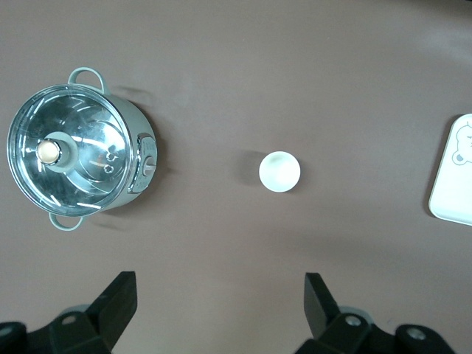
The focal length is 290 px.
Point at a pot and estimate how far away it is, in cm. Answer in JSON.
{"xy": [68, 162], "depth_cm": 48.8}
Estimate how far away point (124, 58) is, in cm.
62.9
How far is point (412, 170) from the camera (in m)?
0.598
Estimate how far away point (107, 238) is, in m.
0.673
